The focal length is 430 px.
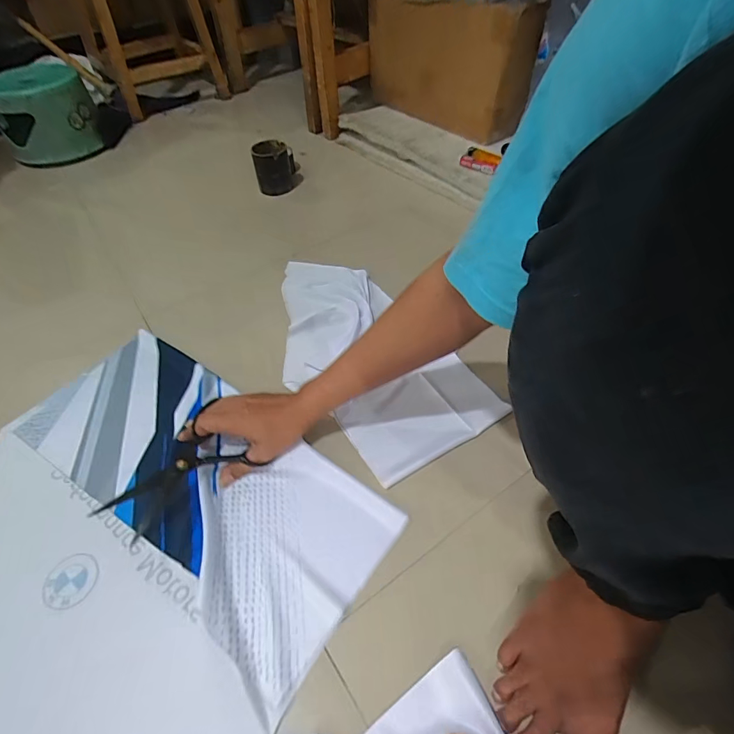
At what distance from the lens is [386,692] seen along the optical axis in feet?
1.368

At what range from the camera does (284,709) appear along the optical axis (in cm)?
40.1

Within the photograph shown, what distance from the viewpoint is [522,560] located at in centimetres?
47.9

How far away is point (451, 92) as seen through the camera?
43.38 inches

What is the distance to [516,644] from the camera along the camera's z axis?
41.0cm

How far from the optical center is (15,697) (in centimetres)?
41.3

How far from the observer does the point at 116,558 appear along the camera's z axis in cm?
49.4

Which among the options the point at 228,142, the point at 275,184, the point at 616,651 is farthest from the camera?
the point at 228,142

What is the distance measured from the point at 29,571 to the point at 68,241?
0.768 m

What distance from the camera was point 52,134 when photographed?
103.2cm

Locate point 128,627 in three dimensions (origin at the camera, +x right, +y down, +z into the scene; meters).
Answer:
(-0.250, 0.274, 0.450)

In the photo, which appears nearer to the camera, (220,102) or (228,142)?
(228,142)

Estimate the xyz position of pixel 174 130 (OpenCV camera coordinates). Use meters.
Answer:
(-0.543, -0.666, 1.207)

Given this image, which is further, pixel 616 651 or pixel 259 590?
pixel 259 590

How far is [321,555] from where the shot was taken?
49.2 centimetres

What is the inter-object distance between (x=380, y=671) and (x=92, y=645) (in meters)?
0.295

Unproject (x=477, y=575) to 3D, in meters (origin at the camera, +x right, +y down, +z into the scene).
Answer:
(0.122, 0.231, 0.475)

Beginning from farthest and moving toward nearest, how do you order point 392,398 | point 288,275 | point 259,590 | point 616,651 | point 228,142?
point 228,142, point 288,275, point 392,398, point 259,590, point 616,651

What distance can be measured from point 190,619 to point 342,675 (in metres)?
0.169

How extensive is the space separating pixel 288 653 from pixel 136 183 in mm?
1053

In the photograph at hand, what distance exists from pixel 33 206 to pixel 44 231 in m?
0.052

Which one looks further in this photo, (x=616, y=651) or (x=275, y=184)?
(x=275, y=184)

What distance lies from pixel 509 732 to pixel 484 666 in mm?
54
